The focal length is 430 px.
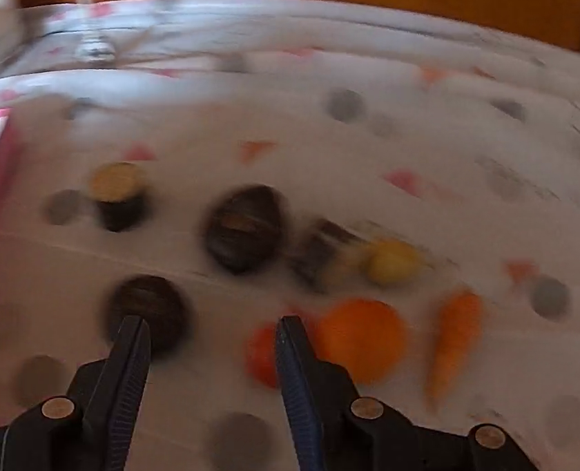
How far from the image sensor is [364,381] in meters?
0.171

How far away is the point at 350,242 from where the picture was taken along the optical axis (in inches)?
8.06

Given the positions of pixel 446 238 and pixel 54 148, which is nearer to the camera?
pixel 446 238

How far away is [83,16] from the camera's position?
41.8 cm

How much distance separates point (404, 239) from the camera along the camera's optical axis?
24.0 cm

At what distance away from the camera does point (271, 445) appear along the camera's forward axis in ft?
0.544

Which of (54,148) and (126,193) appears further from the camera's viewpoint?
(54,148)

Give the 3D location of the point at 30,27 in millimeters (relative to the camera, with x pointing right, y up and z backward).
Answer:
(-327, 273, -428)

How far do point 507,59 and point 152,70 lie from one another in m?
0.335

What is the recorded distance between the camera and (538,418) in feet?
0.561

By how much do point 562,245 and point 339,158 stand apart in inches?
6.49

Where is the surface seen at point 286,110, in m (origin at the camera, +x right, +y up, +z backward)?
(-0.001, 0.094, -0.313)

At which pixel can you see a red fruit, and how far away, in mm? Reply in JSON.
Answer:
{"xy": [262, 354], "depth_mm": 174}

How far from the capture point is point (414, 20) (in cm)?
38.0

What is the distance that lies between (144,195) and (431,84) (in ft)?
0.750

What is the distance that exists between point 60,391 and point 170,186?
0.144m

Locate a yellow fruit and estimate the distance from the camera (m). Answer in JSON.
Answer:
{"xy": [390, 262], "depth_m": 0.210}

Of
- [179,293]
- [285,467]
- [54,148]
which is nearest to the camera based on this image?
[285,467]

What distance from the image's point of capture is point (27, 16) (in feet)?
1.417

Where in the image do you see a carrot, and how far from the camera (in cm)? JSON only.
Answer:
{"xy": [452, 340], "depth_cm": 18.7}
